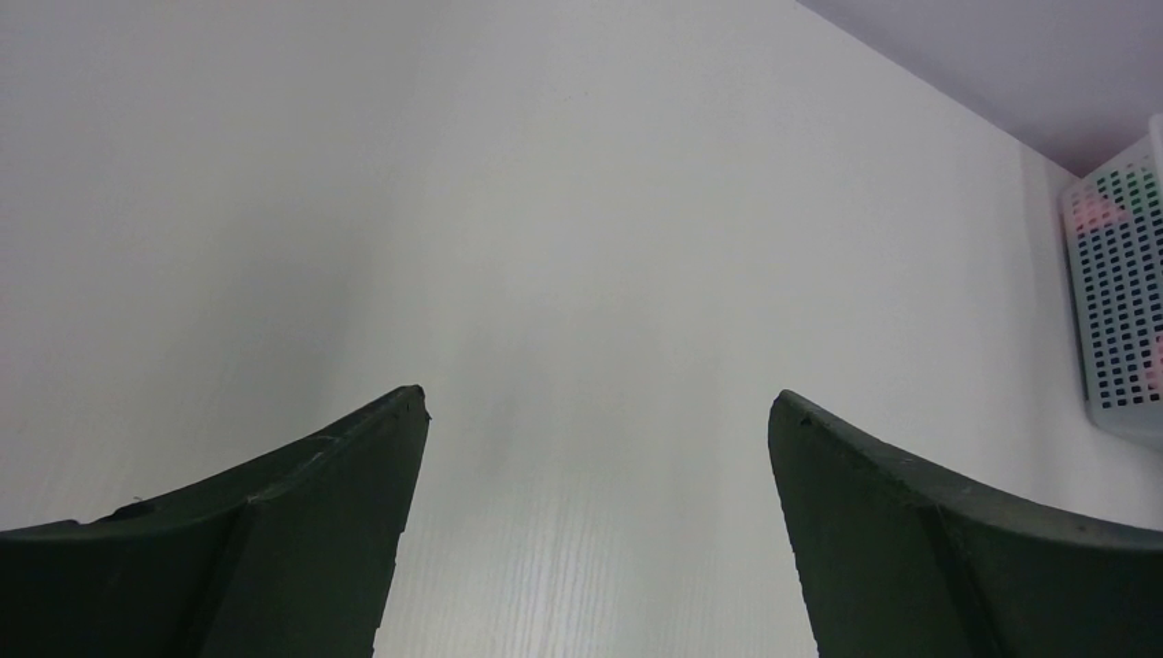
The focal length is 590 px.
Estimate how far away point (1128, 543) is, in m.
0.056
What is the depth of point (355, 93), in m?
0.339
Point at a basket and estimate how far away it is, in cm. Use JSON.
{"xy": [1119, 314], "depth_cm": 58.3}
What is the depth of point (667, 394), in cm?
37.9
